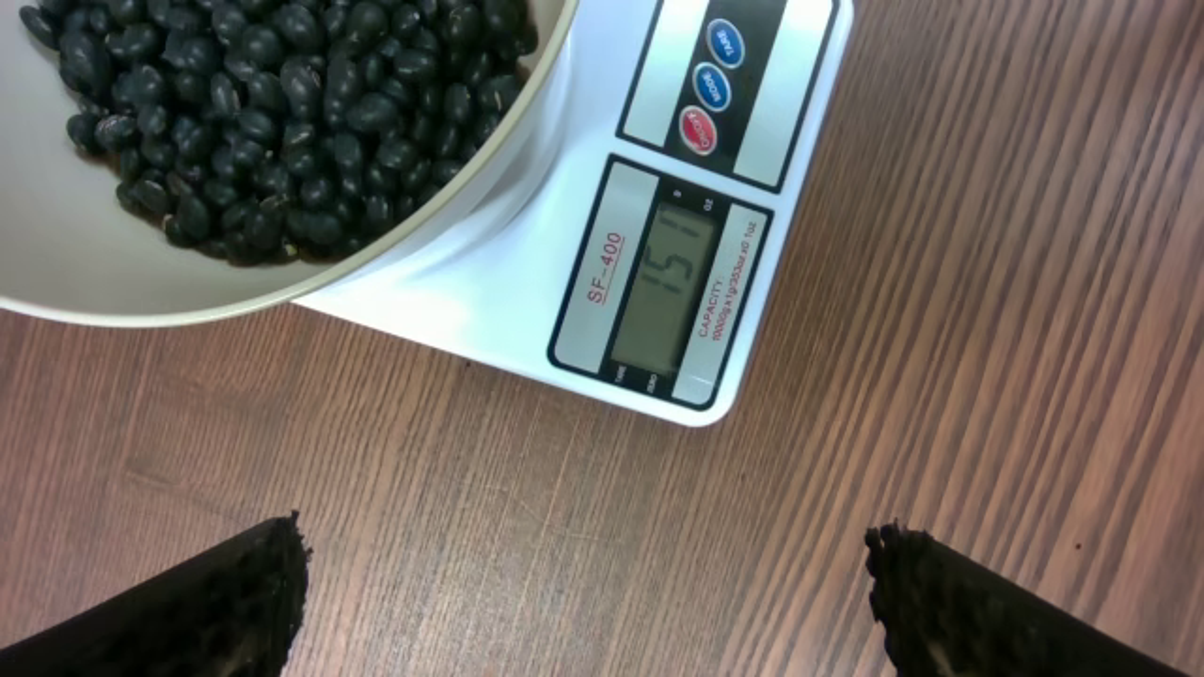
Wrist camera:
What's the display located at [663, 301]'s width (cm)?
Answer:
2.0 cm
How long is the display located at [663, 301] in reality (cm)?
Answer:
5.1 cm
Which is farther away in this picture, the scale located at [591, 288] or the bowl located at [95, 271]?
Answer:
the scale
